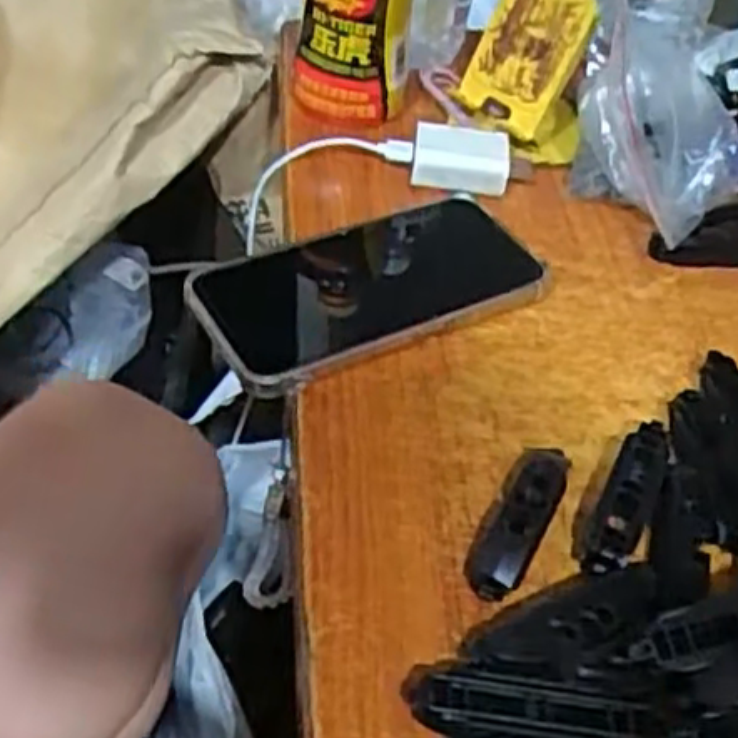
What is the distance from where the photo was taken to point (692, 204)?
54.2 centimetres

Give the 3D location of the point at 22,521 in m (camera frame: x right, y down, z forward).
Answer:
(-0.128, 0.056, 0.388)

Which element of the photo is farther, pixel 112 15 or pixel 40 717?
pixel 112 15

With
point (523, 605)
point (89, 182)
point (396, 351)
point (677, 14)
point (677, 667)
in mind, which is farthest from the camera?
point (89, 182)

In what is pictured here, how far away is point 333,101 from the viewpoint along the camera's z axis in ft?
1.968

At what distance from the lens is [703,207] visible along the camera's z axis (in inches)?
21.60

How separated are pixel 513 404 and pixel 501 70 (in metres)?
0.229

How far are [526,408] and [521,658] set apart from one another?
13.4 centimetres

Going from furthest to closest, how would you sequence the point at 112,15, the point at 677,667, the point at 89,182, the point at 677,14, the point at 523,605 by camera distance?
the point at 112,15, the point at 89,182, the point at 677,14, the point at 523,605, the point at 677,667

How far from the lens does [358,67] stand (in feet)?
1.907

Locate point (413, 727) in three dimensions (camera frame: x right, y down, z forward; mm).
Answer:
(15, 119, 357)

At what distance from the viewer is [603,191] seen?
576 millimetres

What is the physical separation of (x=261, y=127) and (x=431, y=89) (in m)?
0.201

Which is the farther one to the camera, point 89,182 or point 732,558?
point 89,182

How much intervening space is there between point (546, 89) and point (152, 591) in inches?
14.13

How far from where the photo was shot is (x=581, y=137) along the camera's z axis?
61.2cm

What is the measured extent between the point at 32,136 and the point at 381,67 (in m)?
0.348

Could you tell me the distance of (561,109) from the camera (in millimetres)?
659

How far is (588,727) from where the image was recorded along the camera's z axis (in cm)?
34.9

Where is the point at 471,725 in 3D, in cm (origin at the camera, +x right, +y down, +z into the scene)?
(3.3, 11.5, 34.6)

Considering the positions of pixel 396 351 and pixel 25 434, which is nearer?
pixel 25 434

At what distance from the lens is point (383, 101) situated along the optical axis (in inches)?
23.95

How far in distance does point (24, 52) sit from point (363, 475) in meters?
0.551
